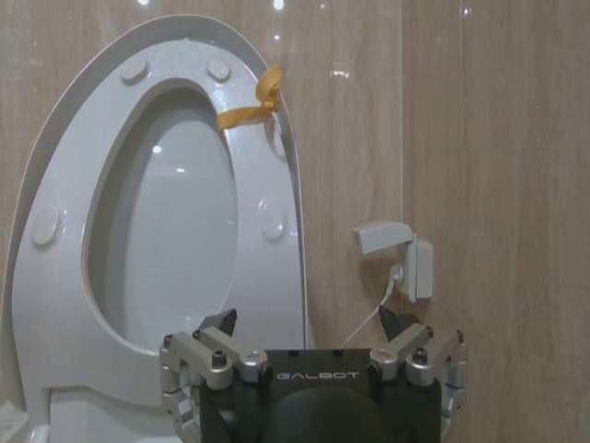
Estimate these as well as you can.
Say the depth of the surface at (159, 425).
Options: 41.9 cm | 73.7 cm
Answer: 41.9 cm
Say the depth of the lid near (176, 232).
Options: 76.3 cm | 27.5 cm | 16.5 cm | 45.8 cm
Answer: 45.8 cm
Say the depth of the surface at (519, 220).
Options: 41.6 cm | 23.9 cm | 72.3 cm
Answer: 41.6 cm
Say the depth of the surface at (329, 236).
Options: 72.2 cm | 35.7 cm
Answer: 72.2 cm
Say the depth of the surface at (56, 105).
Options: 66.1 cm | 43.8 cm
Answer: 43.8 cm
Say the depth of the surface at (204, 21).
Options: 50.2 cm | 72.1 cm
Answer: 50.2 cm
